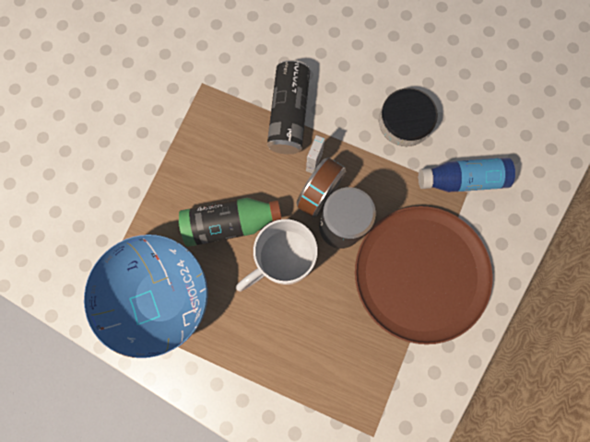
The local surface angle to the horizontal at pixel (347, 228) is 1 degree.
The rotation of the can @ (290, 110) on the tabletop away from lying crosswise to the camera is 84 degrees.
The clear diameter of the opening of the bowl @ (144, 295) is 0.159 m.
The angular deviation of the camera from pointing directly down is 10 degrees.
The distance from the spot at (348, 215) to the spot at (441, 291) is 0.210 m.
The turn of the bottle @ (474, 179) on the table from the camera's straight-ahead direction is 87 degrees.
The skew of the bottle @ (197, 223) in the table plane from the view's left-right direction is 11 degrees.
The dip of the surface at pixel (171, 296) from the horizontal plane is 0 degrees.
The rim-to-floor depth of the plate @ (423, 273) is 0.011 m.
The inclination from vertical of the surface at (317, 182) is 81 degrees.
